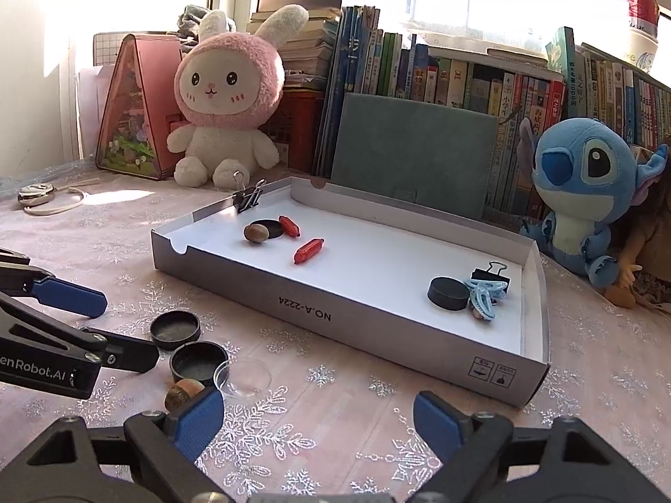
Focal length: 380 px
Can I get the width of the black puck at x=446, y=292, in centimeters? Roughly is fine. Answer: 3
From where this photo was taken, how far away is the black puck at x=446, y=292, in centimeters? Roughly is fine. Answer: 28
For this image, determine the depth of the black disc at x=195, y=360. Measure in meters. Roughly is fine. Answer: 0.21
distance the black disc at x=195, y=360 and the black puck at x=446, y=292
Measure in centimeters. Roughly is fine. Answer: 19
